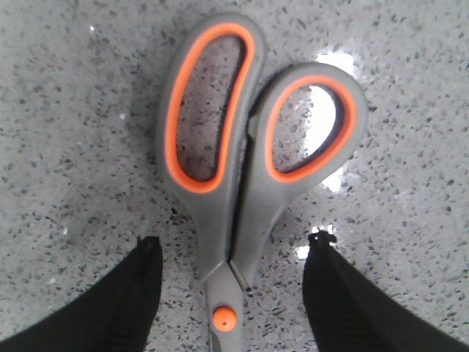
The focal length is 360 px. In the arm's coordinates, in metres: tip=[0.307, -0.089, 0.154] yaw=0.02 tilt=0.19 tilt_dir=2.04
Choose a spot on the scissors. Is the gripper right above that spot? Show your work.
Scissors: pixel (235, 214)
Going straight down, the gripper lands at: (238, 229)
Error right in the picture ~ -0.002 m
Error up in the picture ~ 0.005 m
Picture right, in the arm's axes = (cos(yaw), sin(yaw)) = (cos(0.02), sin(0.02)) = (1.000, 0.020)
Picture up, in the arm's axes = (-sin(yaw), cos(yaw)) = (-0.020, 1.000)
Move = error right * picture right + error up * picture up = -0.002 * (1.000, 0.020) + 0.005 * (-0.020, 1.000) = (-0.002, 0.005) m
New position = tip + move = (0.307, -0.089) + (-0.002, 0.005) = (0.305, -0.084) m
Length of the move = sqrt((-0.002)**2 + 0.005**2) = 0.005 m
Lined up (within 0.02 m)? 0.005 < 0.02, so yes
